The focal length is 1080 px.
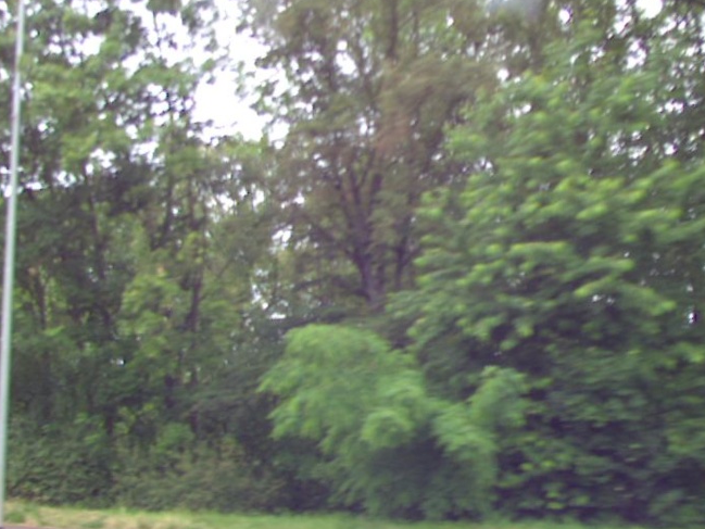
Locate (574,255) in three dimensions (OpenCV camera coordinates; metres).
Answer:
(3.23, -0.11, 15.94)

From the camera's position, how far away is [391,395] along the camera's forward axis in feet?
57.2

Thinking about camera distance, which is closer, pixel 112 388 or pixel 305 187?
pixel 305 187

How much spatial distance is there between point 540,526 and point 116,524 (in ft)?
25.3

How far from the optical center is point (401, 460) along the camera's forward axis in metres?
16.7

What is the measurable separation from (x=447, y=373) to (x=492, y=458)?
641cm

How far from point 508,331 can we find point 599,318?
63.1 inches

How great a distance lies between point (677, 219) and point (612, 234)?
102cm

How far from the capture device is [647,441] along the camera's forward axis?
15.8 m

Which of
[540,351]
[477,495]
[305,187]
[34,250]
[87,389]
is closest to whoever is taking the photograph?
[477,495]

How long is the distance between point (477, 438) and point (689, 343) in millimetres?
3422

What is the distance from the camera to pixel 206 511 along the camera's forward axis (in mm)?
20564

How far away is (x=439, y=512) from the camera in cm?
1629

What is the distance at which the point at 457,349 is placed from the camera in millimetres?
21151

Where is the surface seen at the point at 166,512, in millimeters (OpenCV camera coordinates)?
(-3225, 4175, 18448)

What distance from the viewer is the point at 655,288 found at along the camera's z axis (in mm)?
15093

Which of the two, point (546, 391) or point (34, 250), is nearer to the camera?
point (546, 391)

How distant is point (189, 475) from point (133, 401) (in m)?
2.21

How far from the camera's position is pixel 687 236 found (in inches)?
622

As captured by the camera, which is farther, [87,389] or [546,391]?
[87,389]

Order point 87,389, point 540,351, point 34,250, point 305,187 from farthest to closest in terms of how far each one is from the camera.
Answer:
point 87,389 → point 34,250 → point 305,187 → point 540,351

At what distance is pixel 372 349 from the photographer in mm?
16185

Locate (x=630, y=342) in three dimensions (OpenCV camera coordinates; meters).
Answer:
(4.33, 1.20, 16.83)
